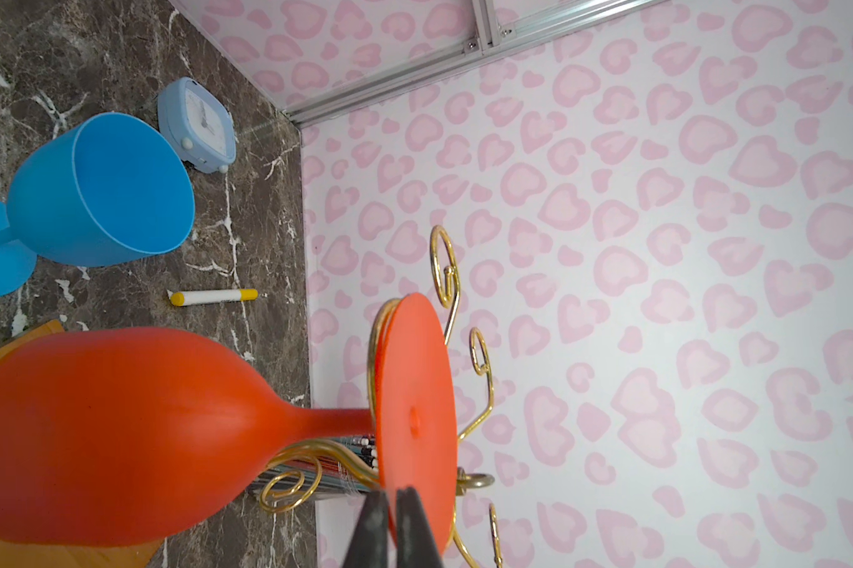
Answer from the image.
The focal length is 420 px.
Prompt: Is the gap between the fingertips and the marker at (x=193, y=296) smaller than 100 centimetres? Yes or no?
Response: Yes

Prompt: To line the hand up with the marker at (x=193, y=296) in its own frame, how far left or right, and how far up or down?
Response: Left 22.3 centimetres, then down 15.1 centimetres

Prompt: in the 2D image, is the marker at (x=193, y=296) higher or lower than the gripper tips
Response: Higher

